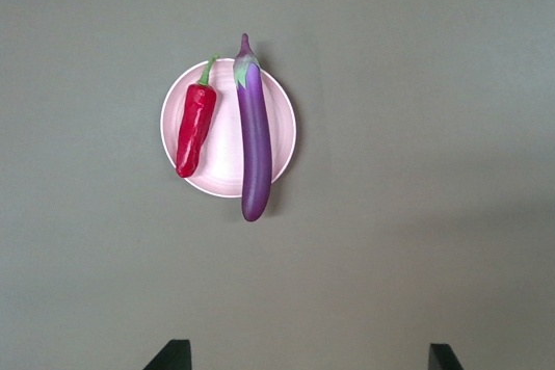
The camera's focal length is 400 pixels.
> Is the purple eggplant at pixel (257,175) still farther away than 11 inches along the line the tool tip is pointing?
Yes.
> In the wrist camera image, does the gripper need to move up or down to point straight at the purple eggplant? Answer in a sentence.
Nudge it up.
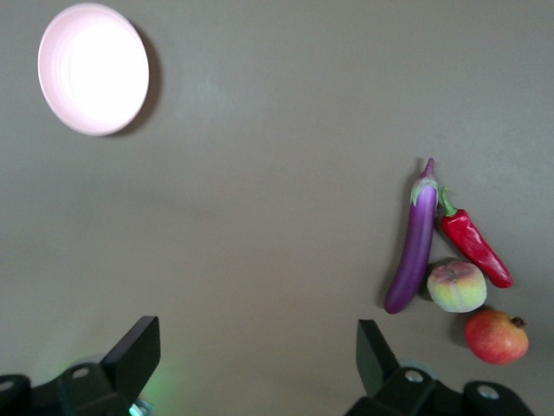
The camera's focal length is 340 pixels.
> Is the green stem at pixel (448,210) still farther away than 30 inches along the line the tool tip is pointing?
No.
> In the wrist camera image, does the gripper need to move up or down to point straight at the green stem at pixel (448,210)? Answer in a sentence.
Nudge it up.
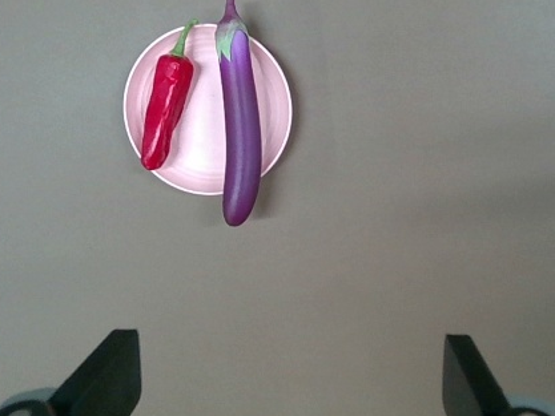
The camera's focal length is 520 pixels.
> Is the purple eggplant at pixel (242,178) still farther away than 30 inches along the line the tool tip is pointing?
No.
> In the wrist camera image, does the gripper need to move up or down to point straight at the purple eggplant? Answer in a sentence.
Nudge it up.
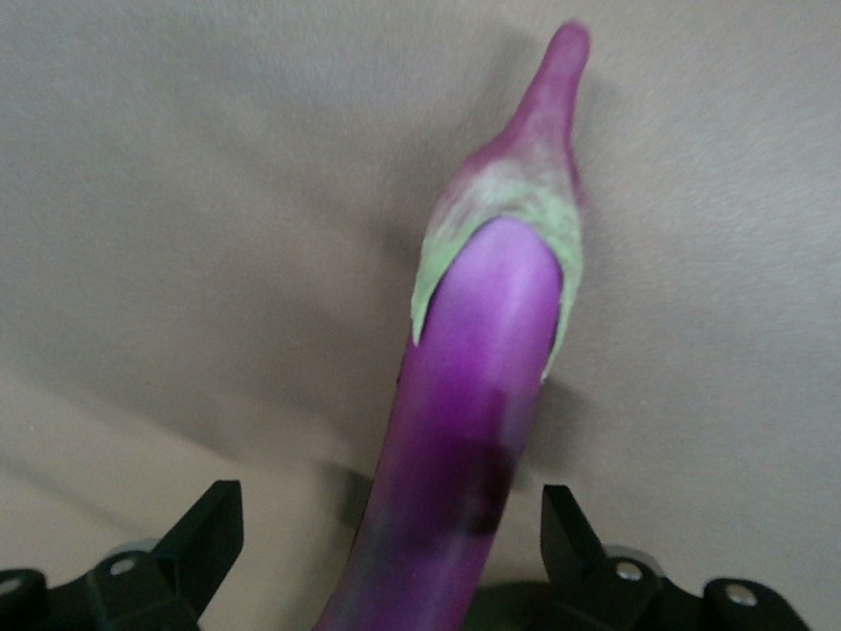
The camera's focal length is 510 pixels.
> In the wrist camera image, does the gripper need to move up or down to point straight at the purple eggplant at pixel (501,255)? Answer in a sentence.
Nudge it up.
